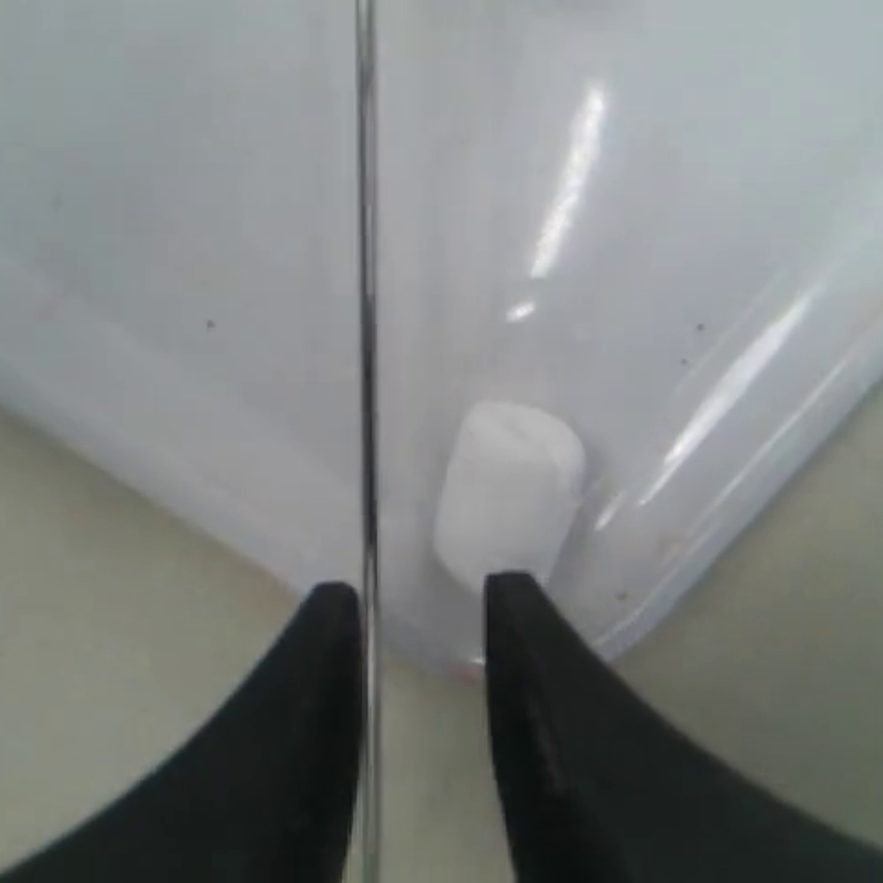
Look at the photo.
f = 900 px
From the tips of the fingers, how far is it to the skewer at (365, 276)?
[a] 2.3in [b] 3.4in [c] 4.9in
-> a
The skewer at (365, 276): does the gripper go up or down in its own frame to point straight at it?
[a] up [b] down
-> a
